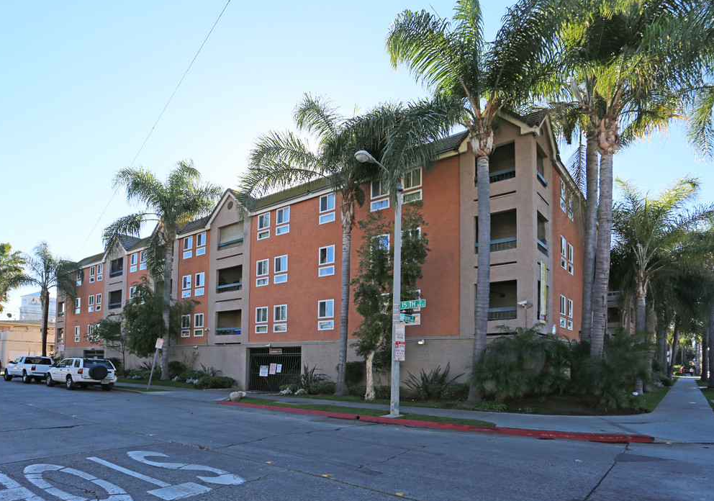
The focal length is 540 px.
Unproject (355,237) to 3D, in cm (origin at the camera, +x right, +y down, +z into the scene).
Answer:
(-9, -61, 2641)

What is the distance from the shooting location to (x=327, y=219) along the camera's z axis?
27814mm

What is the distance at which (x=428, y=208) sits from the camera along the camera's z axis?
930 inches

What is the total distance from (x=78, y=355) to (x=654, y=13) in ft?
176

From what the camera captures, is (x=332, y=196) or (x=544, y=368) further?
(x=332, y=196)

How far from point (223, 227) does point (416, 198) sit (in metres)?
16.3

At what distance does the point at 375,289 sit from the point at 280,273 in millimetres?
10313

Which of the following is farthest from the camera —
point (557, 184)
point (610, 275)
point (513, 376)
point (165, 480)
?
point (610, 275)

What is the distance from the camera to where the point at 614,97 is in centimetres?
1882

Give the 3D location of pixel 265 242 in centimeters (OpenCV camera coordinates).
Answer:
(-530, -48, 3162)

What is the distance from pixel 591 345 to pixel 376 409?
25.0ft

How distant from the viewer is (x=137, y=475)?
7.74 metres

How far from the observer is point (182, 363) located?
119 ft

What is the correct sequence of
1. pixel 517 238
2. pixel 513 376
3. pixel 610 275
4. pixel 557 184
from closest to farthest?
1. pixel 513 376
2. pixel 517 238
3. pixel 557 184
4. pixel 610 275

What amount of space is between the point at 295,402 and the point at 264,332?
10.1 metres

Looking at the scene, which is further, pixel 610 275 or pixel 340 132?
pixel 610 275

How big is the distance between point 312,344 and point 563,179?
1480 centimetres

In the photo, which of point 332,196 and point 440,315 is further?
point 332,196

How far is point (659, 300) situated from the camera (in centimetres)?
3719

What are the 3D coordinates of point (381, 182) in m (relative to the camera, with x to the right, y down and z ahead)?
(1.02, -2.80, 22.33)

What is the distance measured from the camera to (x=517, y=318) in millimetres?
20481

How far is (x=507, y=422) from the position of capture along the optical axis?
14.7m

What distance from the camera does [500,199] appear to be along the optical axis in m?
21.7
